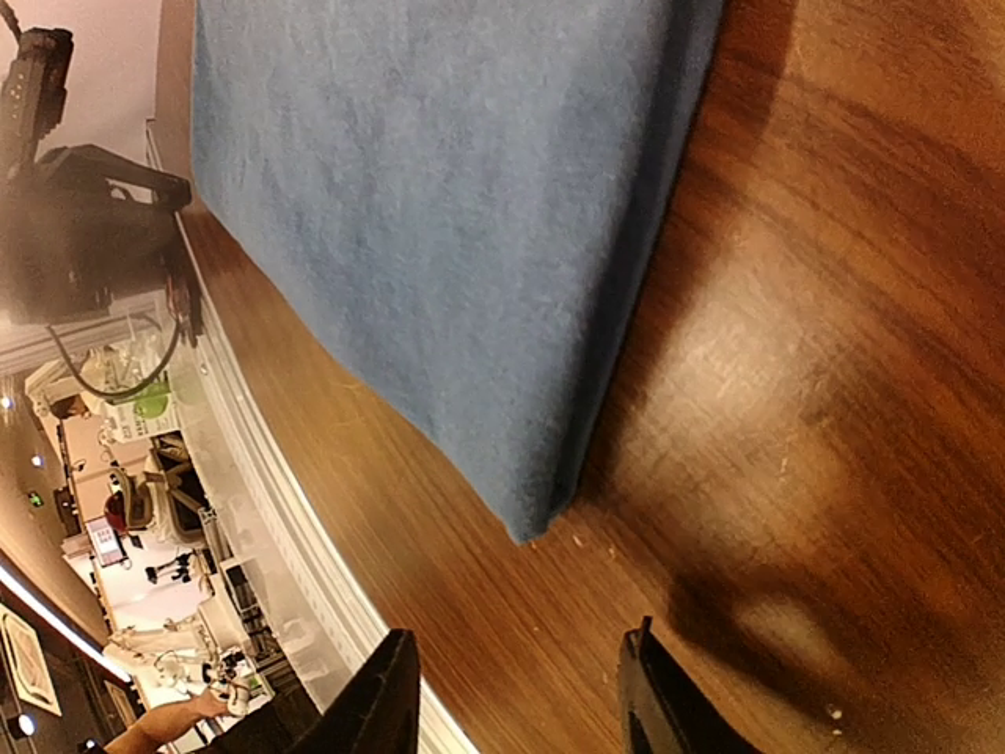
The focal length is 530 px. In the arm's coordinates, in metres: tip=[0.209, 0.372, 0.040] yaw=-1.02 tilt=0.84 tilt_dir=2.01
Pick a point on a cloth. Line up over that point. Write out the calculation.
Cloth: pixel (445, 173)
Spot straight below the gripper: (607, 595)
Error right in the picture ≈ -0.032 m
Error up in the picture ≈ 0.087 m
Picture right, in the arm's axes = (cos(yaw), sin(yaw)) = (cos(-1.02), sin(-1.02)) = (0.523, -0.852)
Picture up, in the arm's axes = (-sin(yaw), cos(yaw)) = (0.852, 0.523)
Move = error right × picture right + error up × picture up = -0.032 × (0.523, -0.852) + 0.087 × (0.852, 0.523) = (0.057, 0.073) m
New position = tip + move = (0.209, 0.372) + (0.057, 0.073) = (0.266, 0.445) m
Length of the move = √(0.057² + 0.073²) = 0.093 m
Already lined up (within 0.02 m)? 0.093 ≥ 0.02, so no
